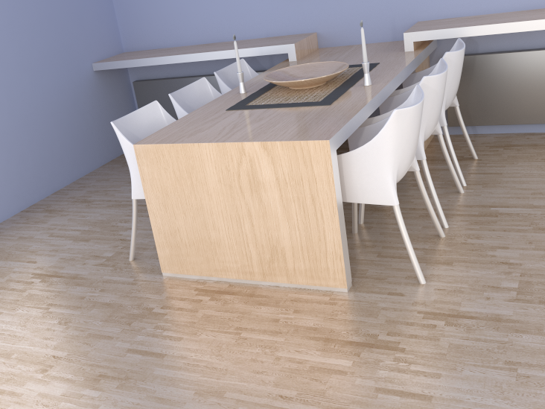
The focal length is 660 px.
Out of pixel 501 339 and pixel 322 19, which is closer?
pixel 501 339

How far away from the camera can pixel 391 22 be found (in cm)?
477

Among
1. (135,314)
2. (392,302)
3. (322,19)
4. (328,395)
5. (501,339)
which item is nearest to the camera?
(328,395)

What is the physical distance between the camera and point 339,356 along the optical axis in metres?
2.56

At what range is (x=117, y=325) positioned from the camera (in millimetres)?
3008

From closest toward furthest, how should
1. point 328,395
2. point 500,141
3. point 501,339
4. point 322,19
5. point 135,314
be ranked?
point 328,395
point 501,339
point 135,314
point 500,141
point 322,19

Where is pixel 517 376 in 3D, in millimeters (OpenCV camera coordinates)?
(832, 586, 2322)

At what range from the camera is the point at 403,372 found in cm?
242

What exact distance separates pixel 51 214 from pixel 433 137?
9.26 feet

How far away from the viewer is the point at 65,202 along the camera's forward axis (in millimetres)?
4783

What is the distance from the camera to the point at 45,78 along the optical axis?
492cm

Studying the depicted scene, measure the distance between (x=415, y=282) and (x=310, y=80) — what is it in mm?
1256

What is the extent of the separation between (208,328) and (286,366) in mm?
472

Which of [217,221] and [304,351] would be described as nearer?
[304,351]

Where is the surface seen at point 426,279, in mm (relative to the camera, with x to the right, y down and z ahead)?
(687, 336, 3014)

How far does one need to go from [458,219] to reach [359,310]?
3.29ft

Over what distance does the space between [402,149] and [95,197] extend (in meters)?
2.68

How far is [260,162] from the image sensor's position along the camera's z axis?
115 inches

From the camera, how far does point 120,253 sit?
3.77 m

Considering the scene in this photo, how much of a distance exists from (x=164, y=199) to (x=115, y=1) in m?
3.06

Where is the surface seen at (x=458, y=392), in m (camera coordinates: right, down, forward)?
(0.62, 0.63, 2.29)

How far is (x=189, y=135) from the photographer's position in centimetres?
317

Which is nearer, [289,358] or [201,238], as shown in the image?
[289,358]
